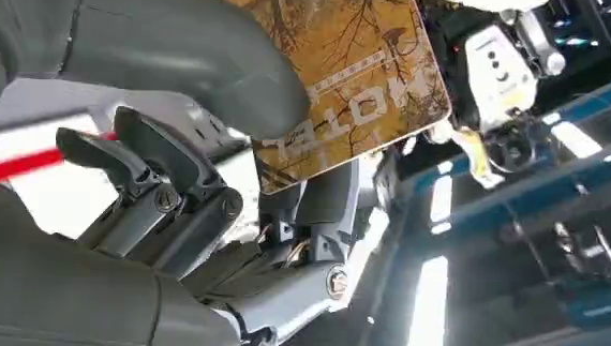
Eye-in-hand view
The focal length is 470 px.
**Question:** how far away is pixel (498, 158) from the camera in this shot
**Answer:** I'd say 2062 mm.

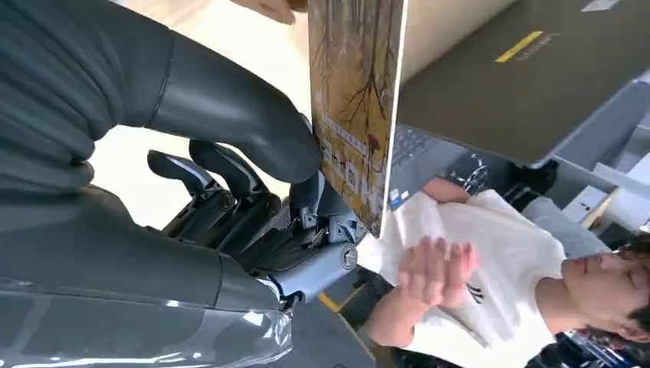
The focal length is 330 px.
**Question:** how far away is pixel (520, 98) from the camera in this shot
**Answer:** I'd say 337 mm.

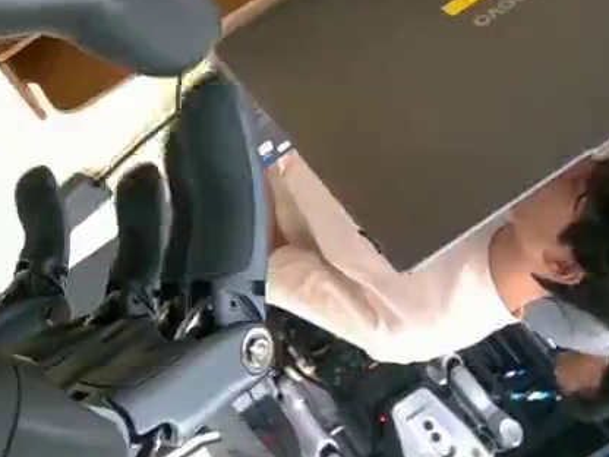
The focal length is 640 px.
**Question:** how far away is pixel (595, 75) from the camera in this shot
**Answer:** I'd say 409 mm.

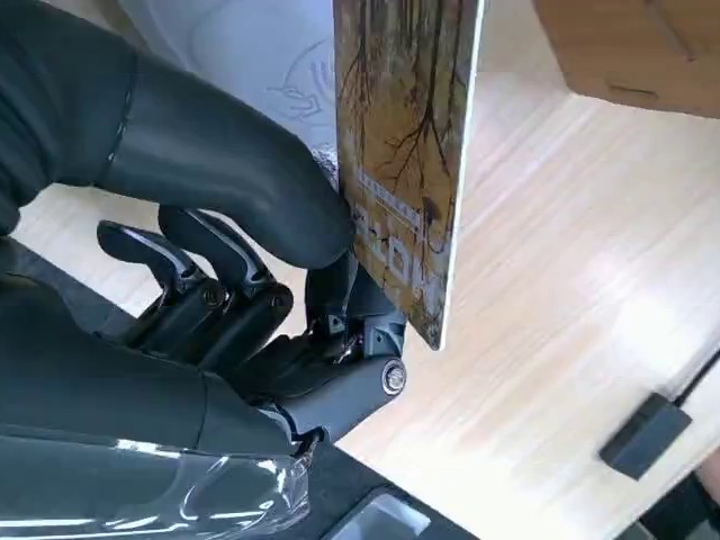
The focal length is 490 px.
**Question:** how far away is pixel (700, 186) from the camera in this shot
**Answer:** I'd say 303 mm.

